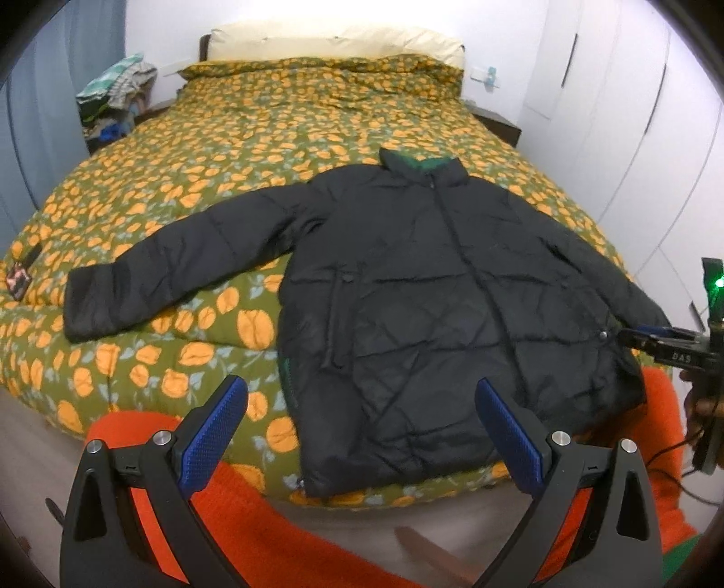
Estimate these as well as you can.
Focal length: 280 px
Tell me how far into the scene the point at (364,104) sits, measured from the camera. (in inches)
About 41.7 inches.
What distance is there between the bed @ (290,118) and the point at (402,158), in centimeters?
Around 56.2 centimeters.
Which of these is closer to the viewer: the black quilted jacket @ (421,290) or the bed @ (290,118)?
Going with the black quilted jacket.
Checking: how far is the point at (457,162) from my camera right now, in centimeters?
It's about 58.6 centimeters away.
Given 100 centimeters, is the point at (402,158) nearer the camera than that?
Yes.
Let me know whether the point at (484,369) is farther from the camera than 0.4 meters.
No.
